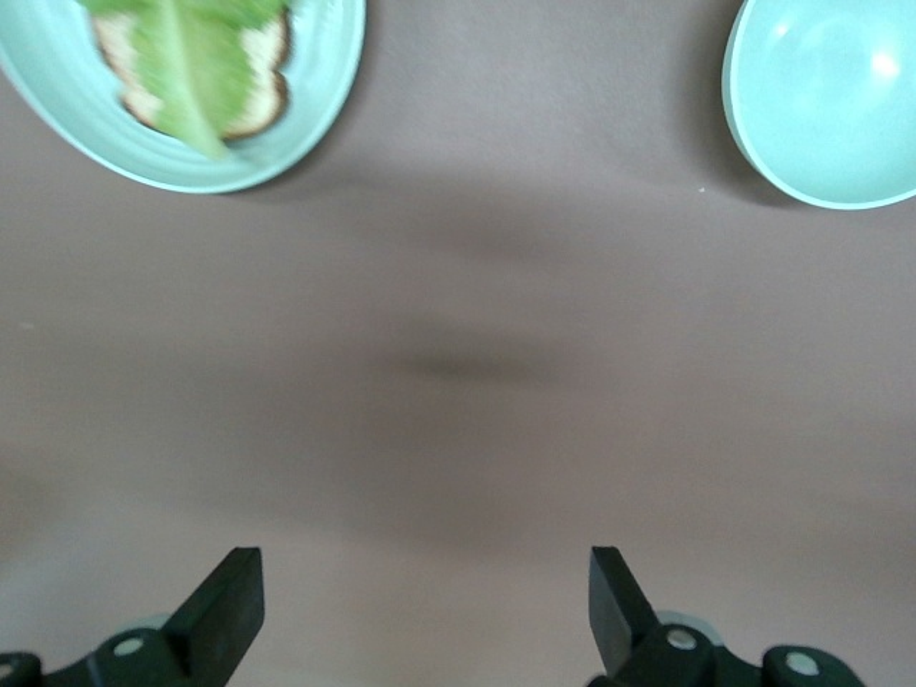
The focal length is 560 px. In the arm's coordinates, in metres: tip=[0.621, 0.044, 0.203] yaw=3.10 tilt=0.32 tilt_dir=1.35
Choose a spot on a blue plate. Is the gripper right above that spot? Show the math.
Blue plate: pixel (49, 53)
Where the gripper would land: (464, 319)
Error right in the image ~ -0.224 m
Error up in the image ~ 0.156 m
Image right, in the arm's axes = (cos(yaw), sin(yaw)) = (cos(3.10), sin(3.10)) = (-0.999, 0.042)
Image up, in the arm's axes = (-sin(yaw), cos(yaw)) = (-0.042, -0.999)
Move = error right * image right + error up * image up = -0.224 * (-0.999, 0.042) + 0.156 * (-0.042, -0.999) = (0.217, -0.165) m
Target = tip + move = (0.621, 0.044) + (0.217, -0.165) = (0.838, -0.121) m
Length of the move = sqrt(0.217**2 + (-0.165)**2) = 0.273 m
Lined up (within 0.02 m)? 0.273 >= 0.02, so no
